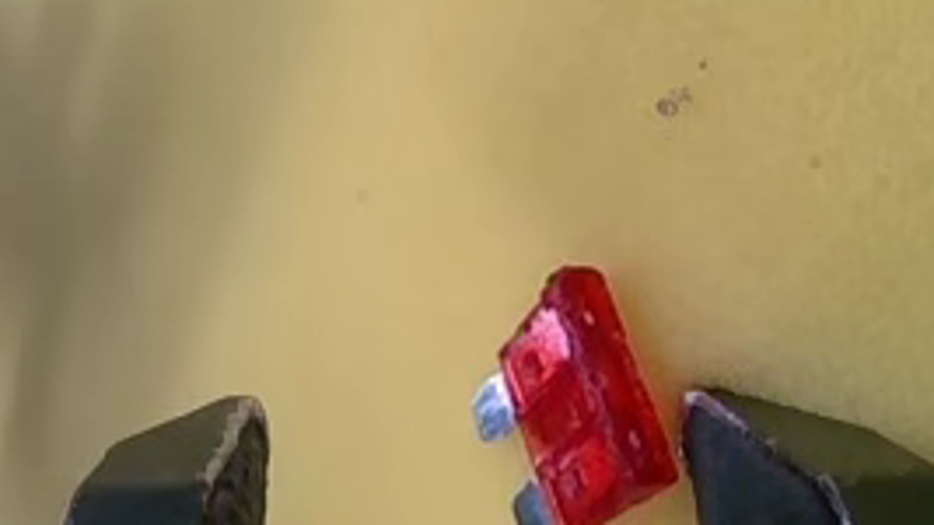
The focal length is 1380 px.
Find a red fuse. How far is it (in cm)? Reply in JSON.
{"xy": [582, 397], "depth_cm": 11.0}
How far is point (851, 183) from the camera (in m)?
0.09
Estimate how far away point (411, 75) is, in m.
0.14
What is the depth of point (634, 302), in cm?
11.0
